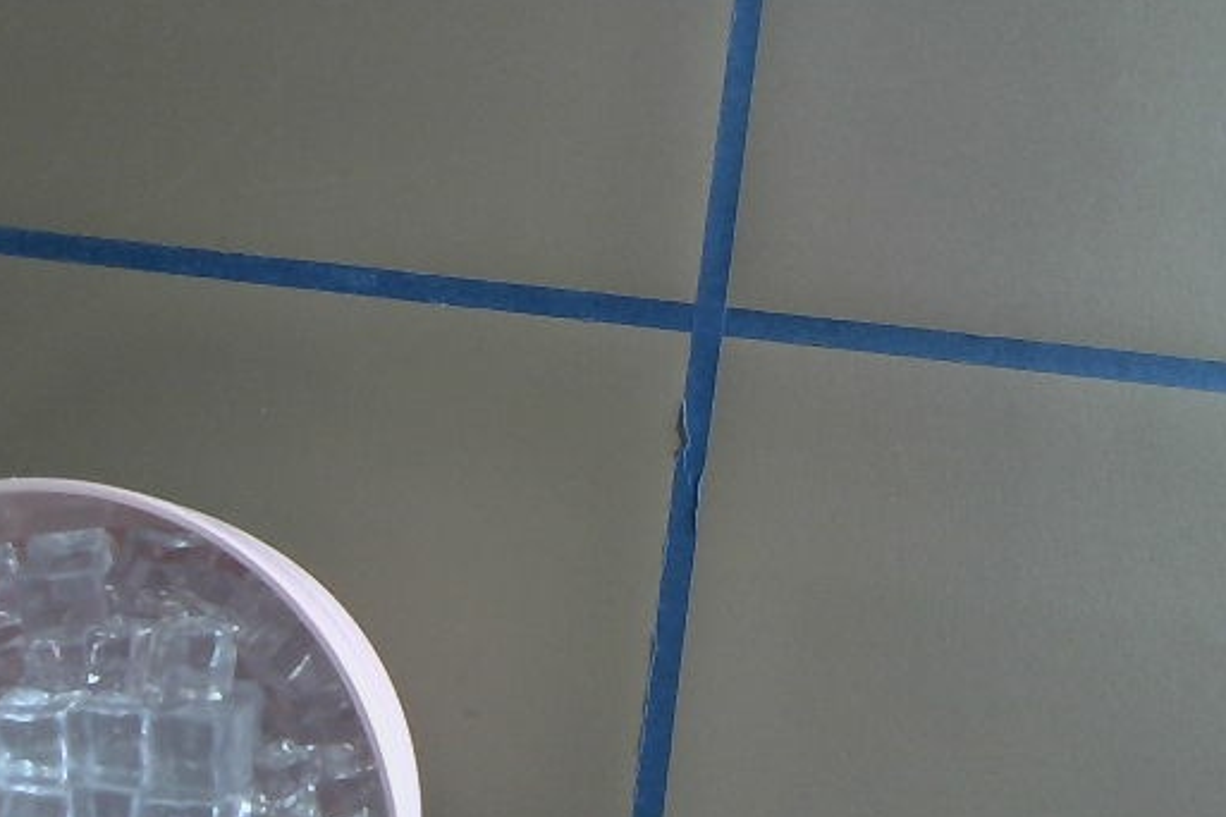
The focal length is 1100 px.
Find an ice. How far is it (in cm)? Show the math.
Location: (20, 732)
Edge pixels: (26, 689), (26, 782)
Apparent size = 782 - 689 = 93 px
True size ≈ 2.6 cm
Depth = focal length * true size / apparent size = 1100 * 2.6 / 93 = 30.8 cm
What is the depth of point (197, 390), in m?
0.386
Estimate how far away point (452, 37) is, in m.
0.393
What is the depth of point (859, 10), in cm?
38.6
